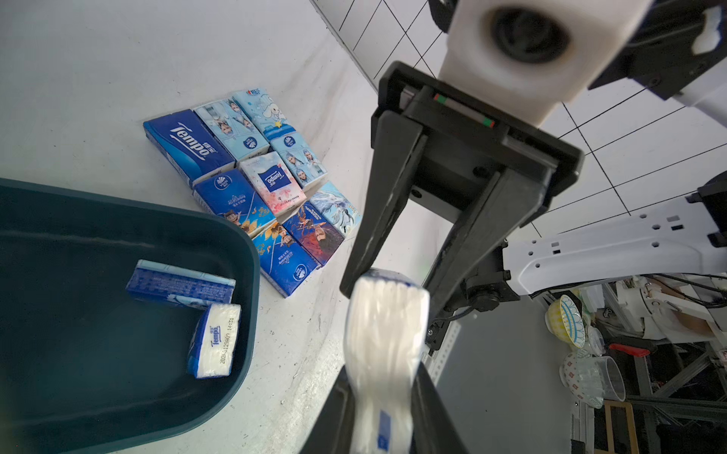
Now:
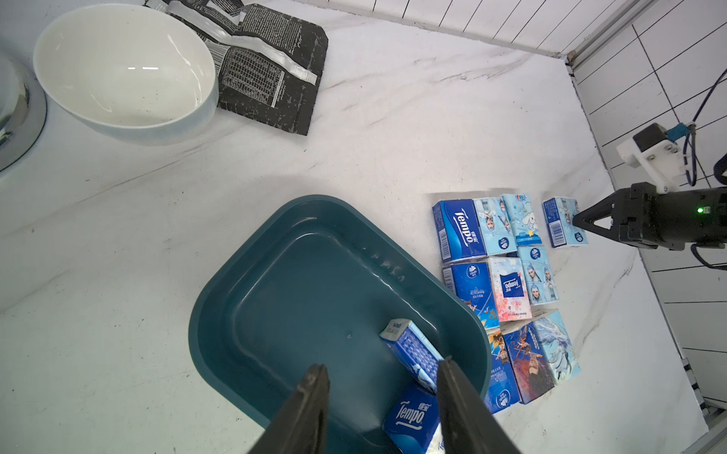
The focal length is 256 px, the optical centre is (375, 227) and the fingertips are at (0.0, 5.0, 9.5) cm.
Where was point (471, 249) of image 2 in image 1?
[212, 160]
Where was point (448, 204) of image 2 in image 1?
[156, 123]
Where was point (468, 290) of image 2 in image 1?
[225, 201]
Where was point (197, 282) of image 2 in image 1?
out of view
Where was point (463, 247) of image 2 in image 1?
[199, 163]
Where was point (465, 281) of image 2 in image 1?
[217, 195]
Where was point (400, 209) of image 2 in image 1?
[94, 153]
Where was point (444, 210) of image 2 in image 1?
[154, 131]
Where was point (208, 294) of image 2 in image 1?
out of view
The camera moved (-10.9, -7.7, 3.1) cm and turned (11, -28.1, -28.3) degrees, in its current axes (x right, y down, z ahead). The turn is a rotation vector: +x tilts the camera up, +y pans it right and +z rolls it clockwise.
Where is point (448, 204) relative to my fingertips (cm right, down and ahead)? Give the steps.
In image 1: (156, 123)
Lens distortion: small
Corrected for the turn = (156, 123) rotated by (-11, 28.1, 28.3) degrees = (365, 148)
Shift in x = 365 - 448 = -83 px
Pixels from centre = 365 - 375 = -10 px
Depth = (focal length * move right - pixels from centre * move ahead) / shift = (256 * (-10.9) - (-10) * 3.1) / (-83) = (-2790.4 - (-31)) / (-83) = -2759.4 / (-83) = 33.2 cm
Right of the camera = (x - centre x) * depth / focal length = (448 - 375) * 33.2 / 256 = 9.5 cm
Down from the camera = (y - centre y) * depth / focal length = (204 - 227) * 33.2 / 256 = -3.0 cm
From the fingertips = (right, down, depth) - fingertips = (9.5, -3.0, 33.2) - (0.0, 5.0, 9.5) = (9.5, -8.0, 23.7) cm
Is that point where the fingertips would close? no
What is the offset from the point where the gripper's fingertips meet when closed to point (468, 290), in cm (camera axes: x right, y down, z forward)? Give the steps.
In image 1: (225, 201)
Lens distortion: small
Corrected for the turn = (225, 201) rotated by (-11, 28.1, 28.3) degrees = (376, 219)
Shift in x = 376 - 468 = -92 px
Pixels from centre = 376 - 375 = 1 px
Depth = (focal length * move right - pixels from centre * move ahead) / shift = (256 * (-10.9) - 1 * 3.1) / (-92) = (-2790.4 - 3.1) / (-92) = -2793.5 / (-92) = 30.4 cm
Right of the camera ≈ 10.9 cm
Down from the camera ≈ 7.0 cm
From the fingertips = (right, down, depth) - fingertips = (10.9, 7.0, 30.4) - (0.0, 5.0, 9.5) = (10.9, 2.0, 20.9) cm
Is that point where the fingertips would close? no
